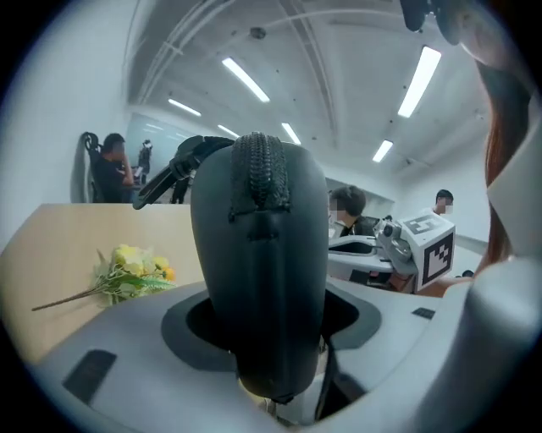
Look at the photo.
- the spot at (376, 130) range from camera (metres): 2.4
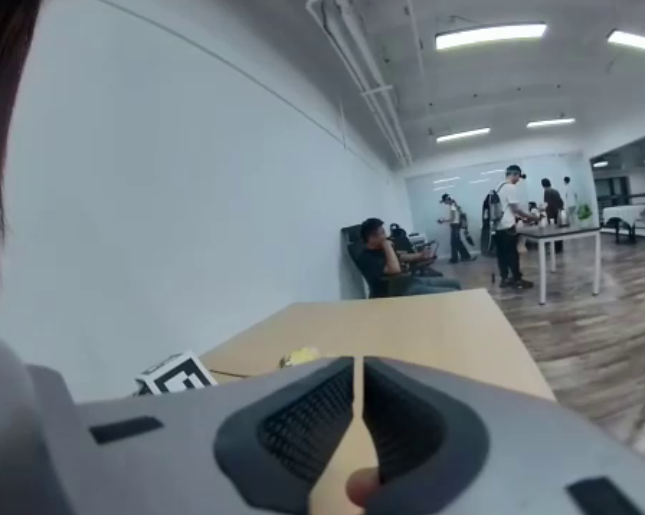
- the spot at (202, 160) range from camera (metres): 0.9
